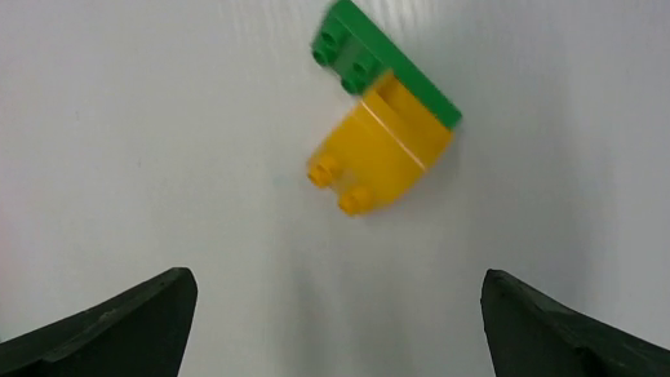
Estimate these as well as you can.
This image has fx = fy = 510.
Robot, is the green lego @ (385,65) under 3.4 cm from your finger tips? No.
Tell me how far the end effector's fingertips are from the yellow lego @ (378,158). 0.048 m.
